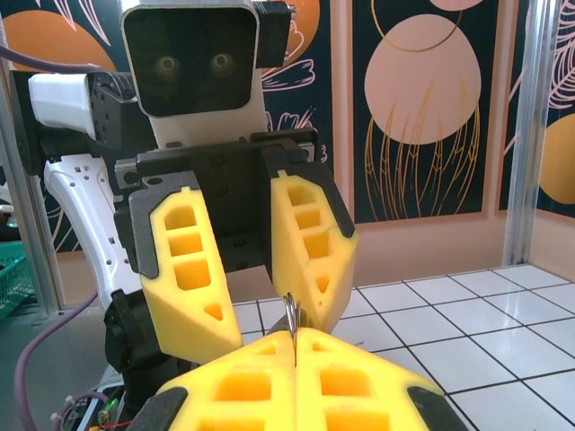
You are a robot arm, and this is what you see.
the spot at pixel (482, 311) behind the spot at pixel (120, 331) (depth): 23 cm
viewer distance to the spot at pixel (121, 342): 36 cm
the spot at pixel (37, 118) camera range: 40 cm
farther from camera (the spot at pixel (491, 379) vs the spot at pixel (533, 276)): the spot at pixel (533, 276)
